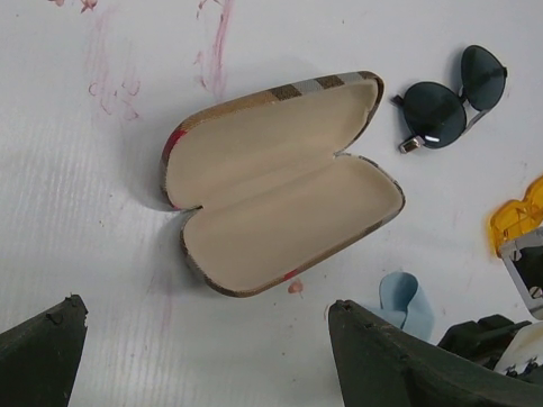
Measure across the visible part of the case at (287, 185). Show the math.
Real size ≈ 9.8 cm
Opposite edges: (259, 92), (312, 265)
Apparent size = sqrt((312 - 259)^2 + (265 - 92)^2) = 181 px
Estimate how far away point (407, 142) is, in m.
0.346
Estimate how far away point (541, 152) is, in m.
0.468
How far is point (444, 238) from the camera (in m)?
0.388
